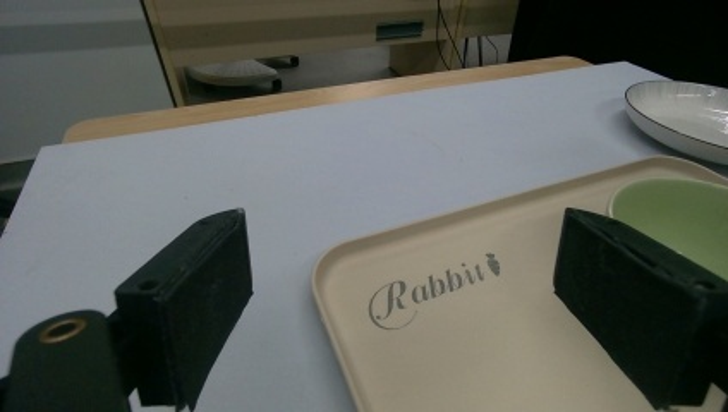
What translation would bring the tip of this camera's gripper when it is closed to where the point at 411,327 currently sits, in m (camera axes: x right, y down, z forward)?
(0.018, 0.065, 0.106)

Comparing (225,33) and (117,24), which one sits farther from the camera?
(225,33)

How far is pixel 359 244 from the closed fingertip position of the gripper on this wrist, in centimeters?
15.0

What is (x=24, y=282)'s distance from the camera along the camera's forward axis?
0.24 m

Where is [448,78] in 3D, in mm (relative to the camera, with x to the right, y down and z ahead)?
(133, -194, 567)

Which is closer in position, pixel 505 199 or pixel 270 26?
pixel 505 199

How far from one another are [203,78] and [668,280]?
1951 mm

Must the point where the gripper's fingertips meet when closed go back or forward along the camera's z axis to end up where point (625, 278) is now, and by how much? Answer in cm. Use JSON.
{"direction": "back", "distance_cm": 3.4}

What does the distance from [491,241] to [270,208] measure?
17.3 cm

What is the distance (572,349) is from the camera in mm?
210

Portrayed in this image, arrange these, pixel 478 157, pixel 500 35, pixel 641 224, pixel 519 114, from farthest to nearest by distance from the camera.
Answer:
1. pixel 500 35
2. pixel 519 114
3. pixel 478 157
4. pixel 641 224

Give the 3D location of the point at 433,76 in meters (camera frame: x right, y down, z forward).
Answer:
(0.109, -0.197, 0.567)

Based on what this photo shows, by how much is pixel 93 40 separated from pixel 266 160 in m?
1.11

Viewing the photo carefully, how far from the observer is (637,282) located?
75 mm

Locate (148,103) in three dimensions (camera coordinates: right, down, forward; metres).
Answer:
(-0.725, -0.344, 1.253)

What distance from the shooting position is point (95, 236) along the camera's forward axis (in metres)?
0.27

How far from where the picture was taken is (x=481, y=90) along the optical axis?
496mm

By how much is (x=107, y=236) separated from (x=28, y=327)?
0.245 feet

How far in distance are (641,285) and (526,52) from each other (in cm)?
145.0

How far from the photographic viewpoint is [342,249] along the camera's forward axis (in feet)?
0.84

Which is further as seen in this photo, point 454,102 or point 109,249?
point 454,102

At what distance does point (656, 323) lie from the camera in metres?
0.07

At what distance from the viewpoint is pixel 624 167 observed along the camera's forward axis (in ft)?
1.12

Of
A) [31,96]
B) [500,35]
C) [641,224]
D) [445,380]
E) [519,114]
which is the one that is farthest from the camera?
[500,35]

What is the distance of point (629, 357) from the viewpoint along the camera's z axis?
78mm

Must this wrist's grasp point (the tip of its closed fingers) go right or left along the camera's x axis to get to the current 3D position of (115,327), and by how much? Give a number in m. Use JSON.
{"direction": "left", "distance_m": 0.053}

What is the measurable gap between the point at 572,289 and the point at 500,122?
1.194 ft
